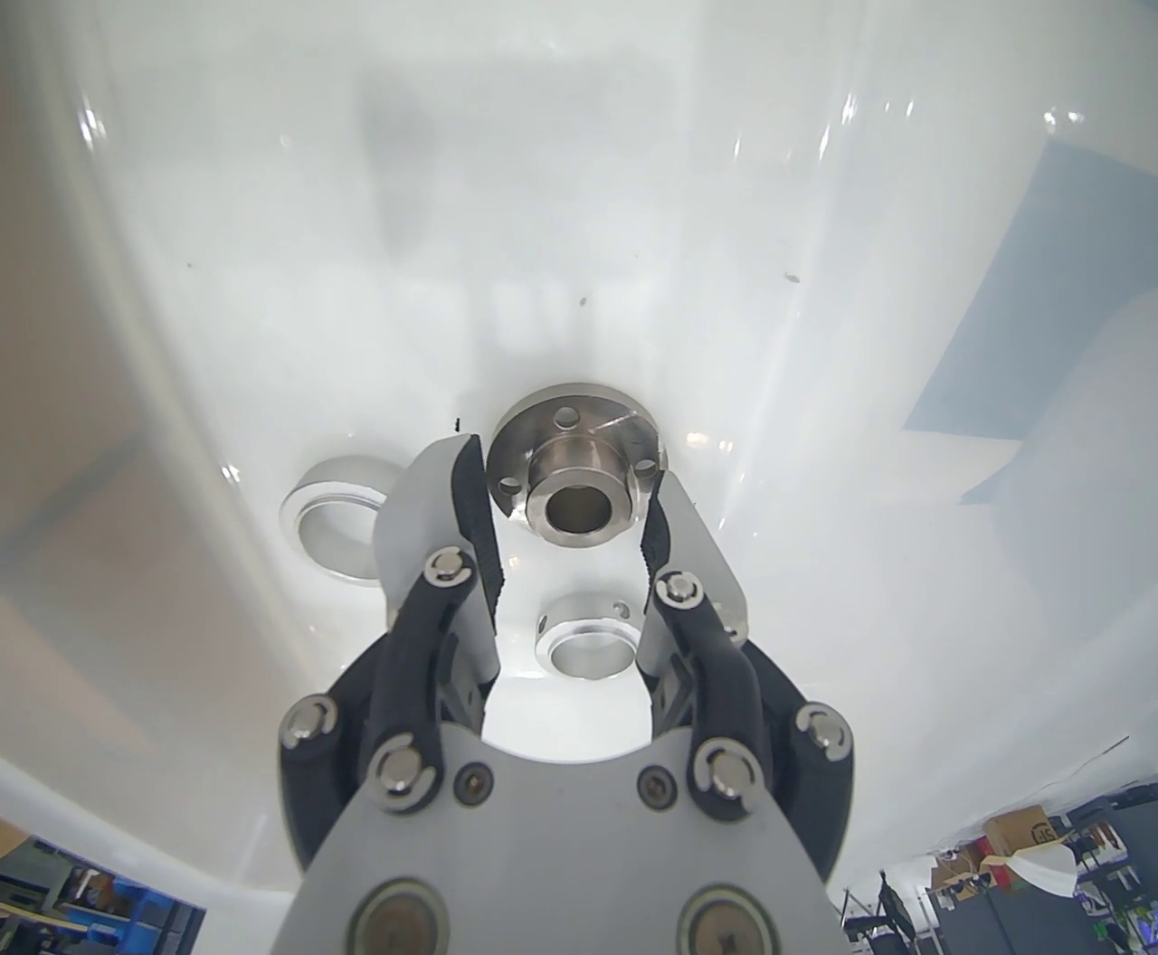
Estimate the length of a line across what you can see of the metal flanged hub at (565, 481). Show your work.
Actual size ≈ 4.6 cm
Edges: (541, 536), (607, 388)
Size in the image = √((607 - 541)² + (536 - 388)²) = 162 px
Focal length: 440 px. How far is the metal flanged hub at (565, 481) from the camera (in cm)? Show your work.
Distance from the camera = focal length · actual size / size in the image = 440 · 4.6 / 162 = 12.5 cm
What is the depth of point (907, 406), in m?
0.131
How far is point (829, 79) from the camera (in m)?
0.085
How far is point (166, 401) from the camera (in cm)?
12.6
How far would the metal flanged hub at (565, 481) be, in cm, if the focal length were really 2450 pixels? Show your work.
Distance from the camera = focal length · actual size / size in the image = 2450 · 4.6 / 162 = 69.6 cm
